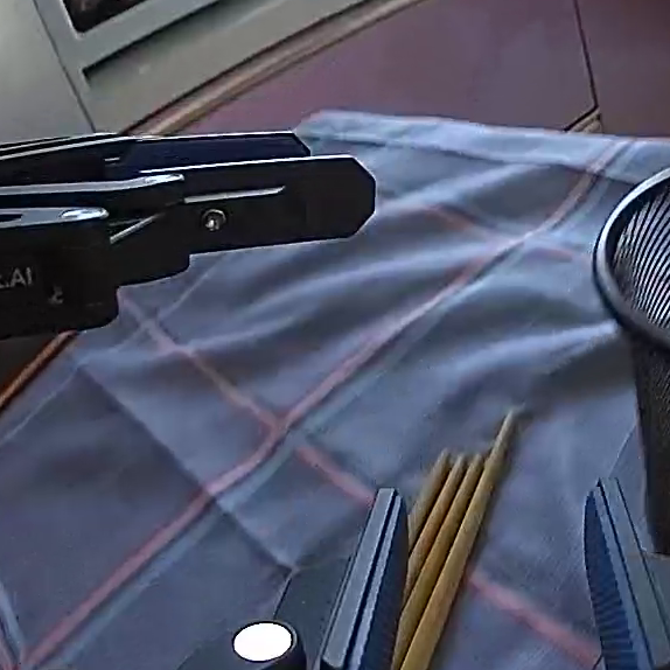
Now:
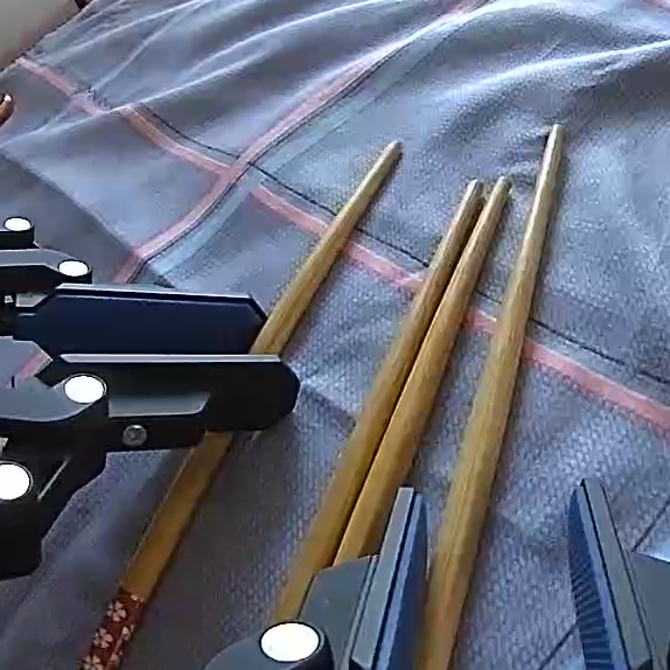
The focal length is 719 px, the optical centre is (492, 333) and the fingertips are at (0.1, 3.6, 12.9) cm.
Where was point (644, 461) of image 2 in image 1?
out of view
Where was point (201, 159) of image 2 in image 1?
[254, 410]
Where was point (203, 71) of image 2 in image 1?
[253, 320]
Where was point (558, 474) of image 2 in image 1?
out of view
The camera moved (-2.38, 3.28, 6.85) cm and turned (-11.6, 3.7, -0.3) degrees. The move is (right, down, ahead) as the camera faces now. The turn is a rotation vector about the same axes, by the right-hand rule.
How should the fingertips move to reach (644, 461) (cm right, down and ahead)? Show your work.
In image 1: out of view, so can't triangulate
Estimated depth ≈ 13.4 cm
Right of the camera = (x - centre x) · depth / focal length = (644 - 492) · 13.4 / 719 = 2.8 cm
Down from the camera = (y - centre y) · depth / focal length = (461 - 333) · 13.4 / 719 = 2.4 cm
From the fingertips = (right, down, depth) - fingertips = (2.8, 2.4, 13.4) - (0.1, 3.6, 12.9) = (2.7, -1.2, 0.5) cm
If I closed now, would that point be between the fingertips? maybe
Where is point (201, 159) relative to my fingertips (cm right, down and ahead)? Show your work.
In image 1: (254, 410)
Lens distortion: too large to triangulate
Estimated depth ≈ 23.0 cm
Right of the camera ≈ -10.1 cm
Down from the camera ≈ -6.1 cm
From the fingertips = (right, down, depth) - fingertips = (-10.1, -6.1, 23.0) - (0.1, 3.6, 12.9) = (-10.2, -9.7, 10.1) cm
If I closed now, would that point be between the fingertips? no
